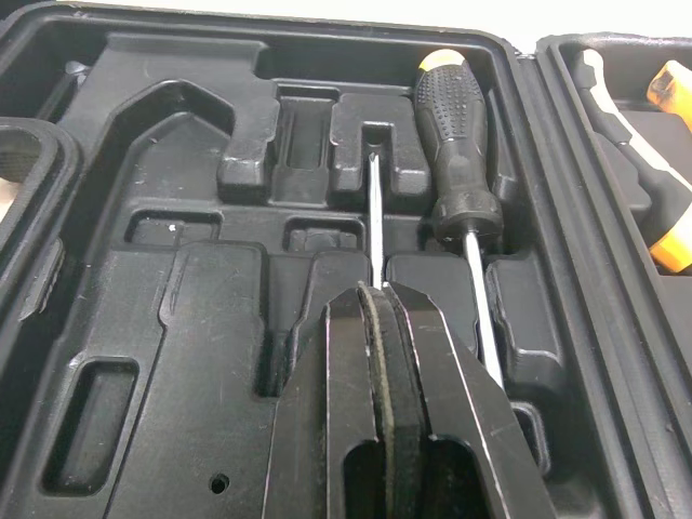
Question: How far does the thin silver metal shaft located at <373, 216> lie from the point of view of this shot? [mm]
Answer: Around 135 millimeters.

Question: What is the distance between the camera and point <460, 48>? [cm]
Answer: Around 16.9 centimeters.

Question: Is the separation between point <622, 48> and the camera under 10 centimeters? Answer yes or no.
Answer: No.

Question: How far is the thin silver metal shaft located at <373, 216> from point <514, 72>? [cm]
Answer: Around 7.7 centimeters.

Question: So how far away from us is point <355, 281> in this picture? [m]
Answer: Around 0.114 meters.

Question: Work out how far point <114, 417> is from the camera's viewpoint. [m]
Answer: Around 0.101 meters.

